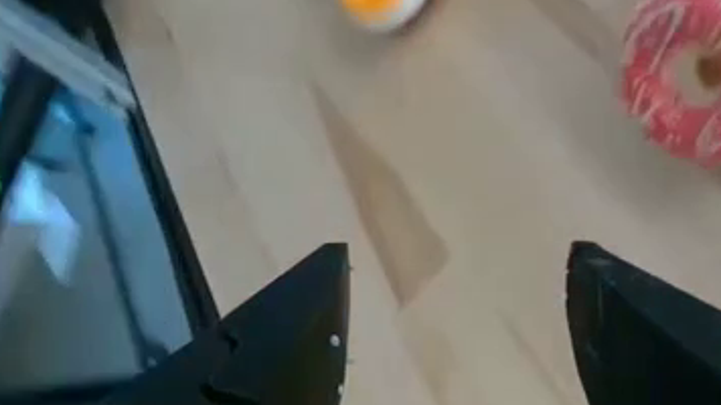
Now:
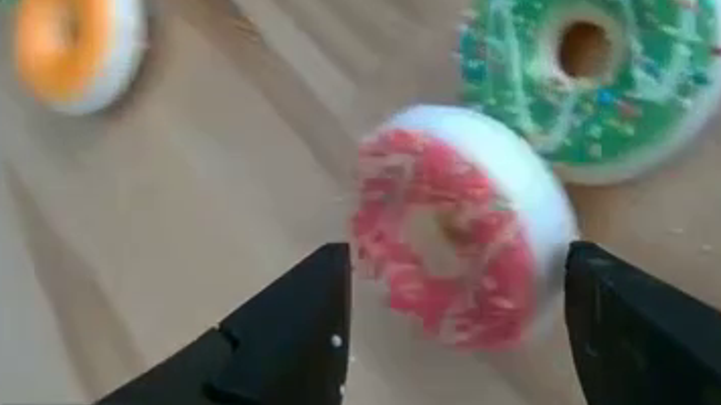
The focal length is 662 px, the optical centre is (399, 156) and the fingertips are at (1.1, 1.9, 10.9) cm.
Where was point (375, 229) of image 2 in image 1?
[643, 73]
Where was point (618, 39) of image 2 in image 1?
out of view
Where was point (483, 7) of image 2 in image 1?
out of view
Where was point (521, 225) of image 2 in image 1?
out of view
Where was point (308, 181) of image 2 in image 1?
[574, 65]
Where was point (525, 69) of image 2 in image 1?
out of view
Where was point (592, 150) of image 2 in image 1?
out of view
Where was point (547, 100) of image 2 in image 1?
out of view
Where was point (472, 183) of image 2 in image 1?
out of view
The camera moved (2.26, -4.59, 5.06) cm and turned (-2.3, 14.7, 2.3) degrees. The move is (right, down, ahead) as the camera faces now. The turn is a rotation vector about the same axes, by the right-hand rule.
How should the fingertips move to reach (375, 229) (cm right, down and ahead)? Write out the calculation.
Same point in image 1: (643, 73)
Lens distortion: small
Corrected for the turn = (643, 73) rotated by (2.3, -14.7, -2.3) degrees = (460, 45)
Disparity in y = 45 − 229 = -184 px
Pixels from centre = 45 − 156 = -111 px
Depth = (focal length × move down − pixels from centre × move ahead) / disparity = (662 × (-4.59) − (-111) × 5.06) / (-184) = (-3038.58 − (-561.66)) / (-184) = -2476.92 / (-184) = 13.5 cm
Right of the camera = (x − centre x) × depth / focal length = (375 − 399) × 13.5 / 662 = -0.5 cm
Down from the camera = (y − centre y) × depth / focal length = (229 − 156) × 13.5 / 662 = 1.5 cm
From the fingertips = (right, down, depth) − fingertips = (-0.5, 1.5, 13.5) − (1.1, 1.9, 10.9) = (-1.6, -0.4, 2.6) cm
Between the fingers? no
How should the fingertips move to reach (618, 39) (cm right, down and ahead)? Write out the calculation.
Same point in image 1: out of view, so can't triangulate
Depth by eye ≈ 11.9 cm
Right of the camera = (x − centre x) × depth / focal length = (618 − 399) × 11.9 / 662 = 3.9 cm
Down from the camera = (y − centre y) × depth / focal length = (39 − 156) × 11.9 / 662 = -2.1 cm
From the fingertips = (right, down, depth) − fingertips = (3.9, -2.1, 11.9) − (1.1, 1.9, 10.9) = (2.8, -4.0, 1.0) cm
Between the fingers? no
